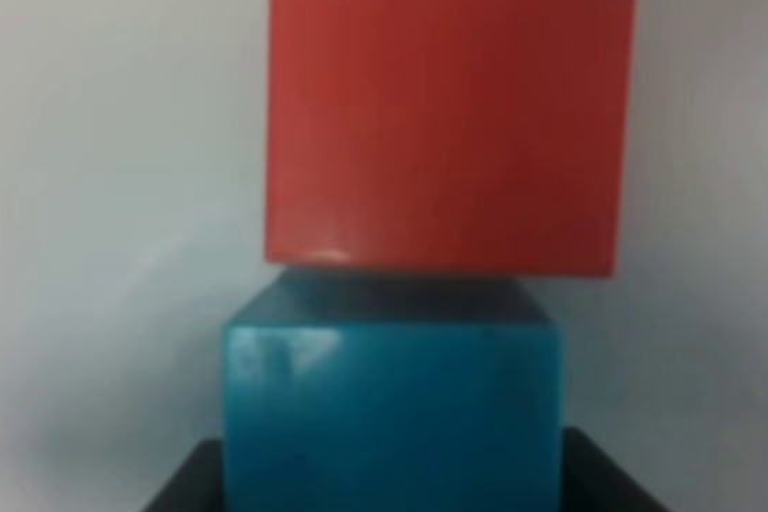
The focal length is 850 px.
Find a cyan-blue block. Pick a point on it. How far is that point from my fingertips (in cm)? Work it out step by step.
Where the fingertips would meet: pixel (370, 475), depth ≈ 12.0 cm
Cyan-blue block: pixel (392, 444), depth ≈ 10.4 cm
Ahead = object depth − fingertip depth = 10.4 − 12.0 = -1.6 cm
Right of the fingertips ≈ 0.2 cm
Down from the fingertips ≈ -0.8 cm
Straight-line distance = √(ahead² + right² + down²) = √((-1.6)² + 0.2² + (-0.8)²) = 1.8 cm
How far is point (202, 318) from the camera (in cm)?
13.9
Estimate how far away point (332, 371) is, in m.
0.10
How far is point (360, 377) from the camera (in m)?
0.10
